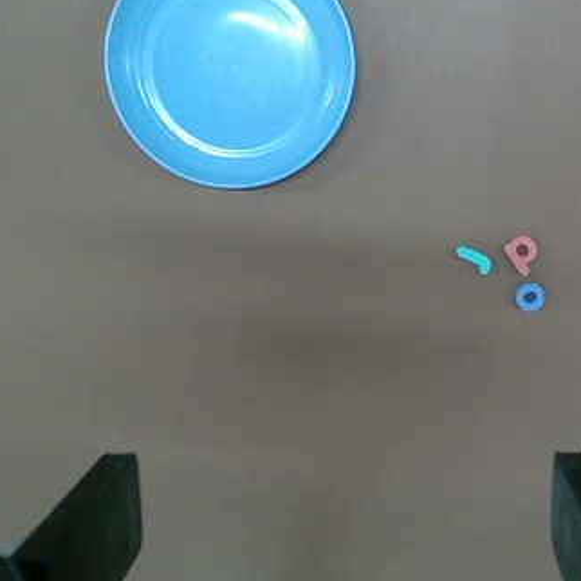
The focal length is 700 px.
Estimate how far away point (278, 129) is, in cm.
58.4
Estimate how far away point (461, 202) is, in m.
0.602
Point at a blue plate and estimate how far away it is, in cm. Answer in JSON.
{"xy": [228, 36], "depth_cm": 57.3}
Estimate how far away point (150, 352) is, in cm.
61.8
